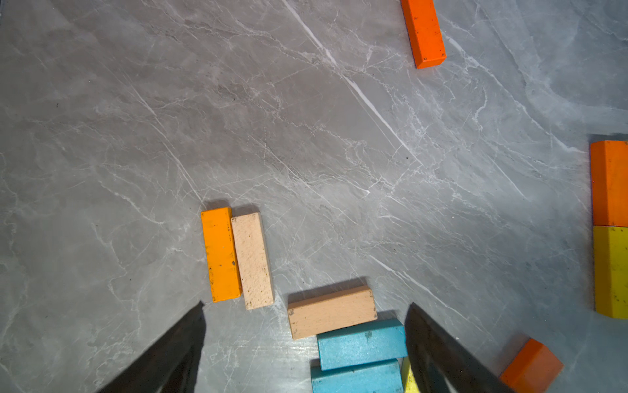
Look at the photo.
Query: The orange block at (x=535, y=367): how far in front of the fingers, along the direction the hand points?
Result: ~2.5 inches
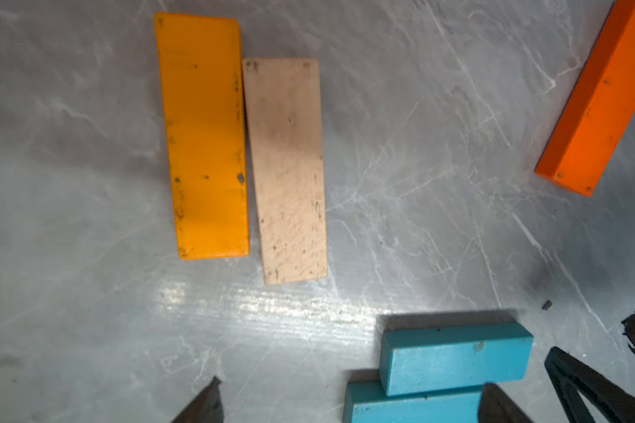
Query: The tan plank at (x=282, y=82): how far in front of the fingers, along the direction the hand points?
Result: ~3.0 inches
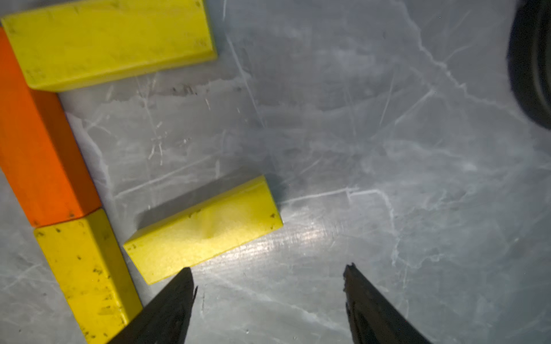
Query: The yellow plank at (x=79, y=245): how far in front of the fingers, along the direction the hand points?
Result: ~0.6 inches
